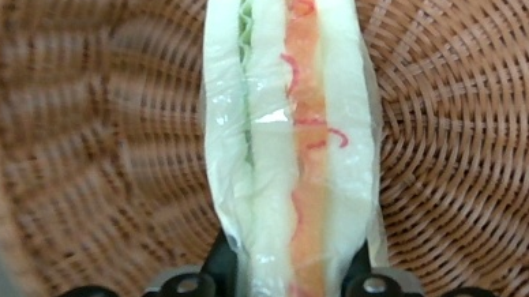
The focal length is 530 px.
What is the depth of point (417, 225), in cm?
24.3
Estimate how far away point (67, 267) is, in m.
0.228
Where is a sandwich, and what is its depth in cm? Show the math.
Position in the image: (293, 151)
Endpoints: (206, 160), (378, 155)
Size in pixels = √((378 − 206)² + (160 − 155)²) = 172 px
Actual size ≈ 4.7 cm
Distance from the camera = focal length × actual size ÷ size in pixels = 530 × 4.7 ÷ 172 = 14.5 cm
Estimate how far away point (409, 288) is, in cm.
12.6
